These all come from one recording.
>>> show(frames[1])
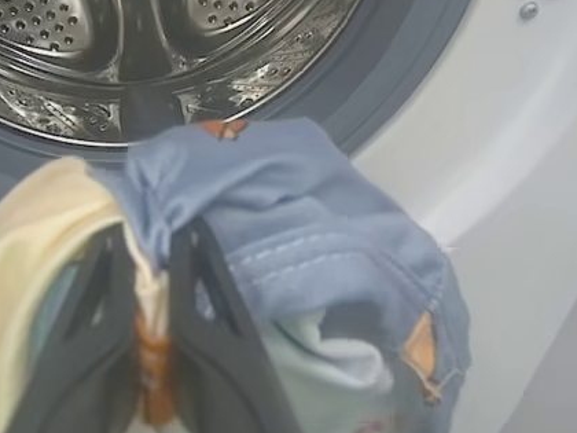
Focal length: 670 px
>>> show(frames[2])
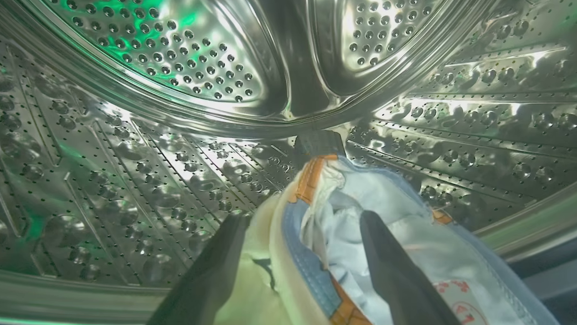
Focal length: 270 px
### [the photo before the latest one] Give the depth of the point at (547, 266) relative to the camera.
43.4 centimeters

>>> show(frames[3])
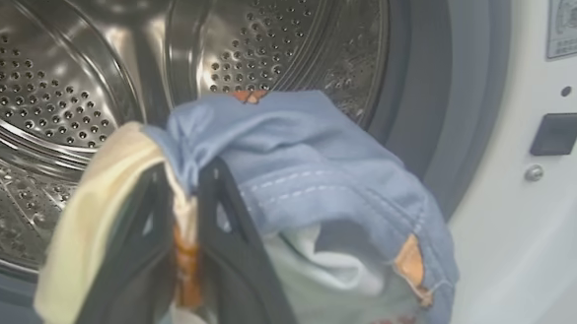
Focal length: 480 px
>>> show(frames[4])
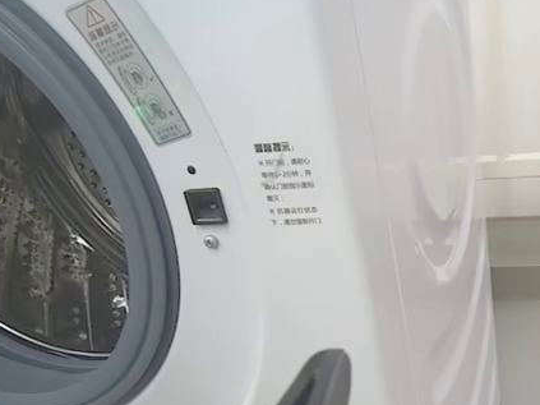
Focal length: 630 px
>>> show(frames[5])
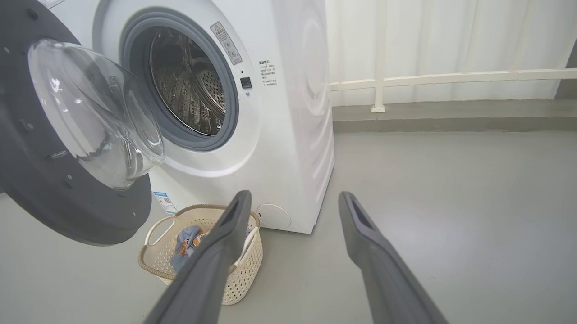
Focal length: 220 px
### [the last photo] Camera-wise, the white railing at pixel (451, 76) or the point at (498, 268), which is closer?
The point at (498, 268)

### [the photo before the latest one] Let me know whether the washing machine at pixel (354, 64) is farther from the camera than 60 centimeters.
No

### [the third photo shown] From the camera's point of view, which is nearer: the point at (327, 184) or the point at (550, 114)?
The point at (327, 184)

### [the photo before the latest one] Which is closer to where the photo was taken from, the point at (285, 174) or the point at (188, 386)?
The point at (285, 174)

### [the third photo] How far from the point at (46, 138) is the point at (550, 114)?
46.6 centimeters

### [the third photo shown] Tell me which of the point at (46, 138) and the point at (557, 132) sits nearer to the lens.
The point at (557, 132)

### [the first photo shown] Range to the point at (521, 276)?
43.3 centimeters

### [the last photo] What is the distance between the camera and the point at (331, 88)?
129.1 centimeters

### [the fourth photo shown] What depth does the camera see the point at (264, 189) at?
35.4 centimeters

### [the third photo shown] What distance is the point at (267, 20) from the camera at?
51.2 centimeters

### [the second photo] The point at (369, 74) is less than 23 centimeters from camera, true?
No

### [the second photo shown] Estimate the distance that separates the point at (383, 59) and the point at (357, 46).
3.7 centimeters

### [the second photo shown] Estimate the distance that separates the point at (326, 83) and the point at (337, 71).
1.9 centimeters

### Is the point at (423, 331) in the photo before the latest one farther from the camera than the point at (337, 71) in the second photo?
Yes

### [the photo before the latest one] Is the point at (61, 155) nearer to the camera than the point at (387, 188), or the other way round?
The point at (387, 188)

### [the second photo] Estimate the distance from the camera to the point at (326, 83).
33.9 centimeters

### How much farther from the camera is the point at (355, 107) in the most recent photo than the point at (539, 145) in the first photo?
97.3 centimeters

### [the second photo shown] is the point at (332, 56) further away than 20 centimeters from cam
Yes

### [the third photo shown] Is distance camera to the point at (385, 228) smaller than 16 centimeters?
Yes

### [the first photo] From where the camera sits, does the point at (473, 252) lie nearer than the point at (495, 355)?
Yes

